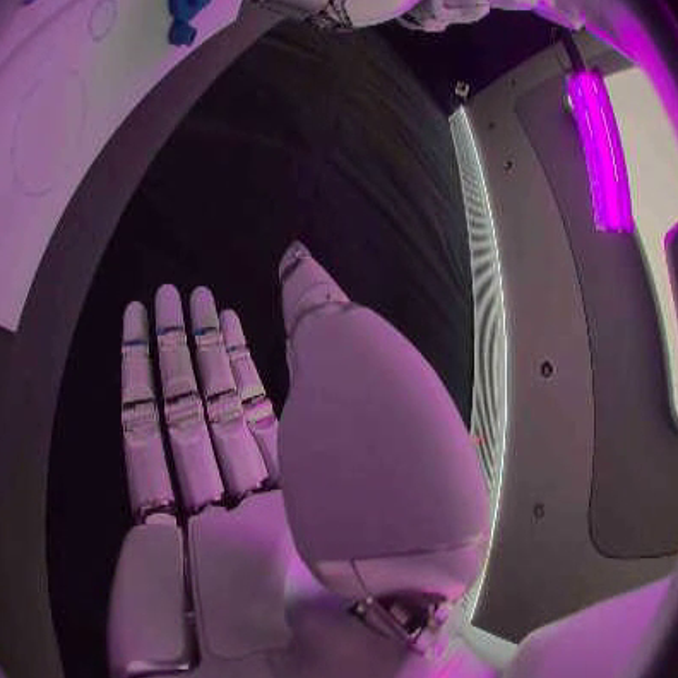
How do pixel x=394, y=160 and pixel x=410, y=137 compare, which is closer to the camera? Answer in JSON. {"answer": "pixel x=394, y=160"}
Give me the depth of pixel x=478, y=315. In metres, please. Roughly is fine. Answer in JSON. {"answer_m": 1.7}
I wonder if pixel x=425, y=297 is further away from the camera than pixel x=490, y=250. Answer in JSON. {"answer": false}
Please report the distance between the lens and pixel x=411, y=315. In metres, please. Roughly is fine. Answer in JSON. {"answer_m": 1.1}
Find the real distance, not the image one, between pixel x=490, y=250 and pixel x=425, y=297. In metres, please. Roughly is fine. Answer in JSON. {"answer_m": 1.0}
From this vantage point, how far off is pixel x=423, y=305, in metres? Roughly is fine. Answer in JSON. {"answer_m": 1.2}
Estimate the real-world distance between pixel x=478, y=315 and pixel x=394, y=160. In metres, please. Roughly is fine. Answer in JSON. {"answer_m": 1.1}
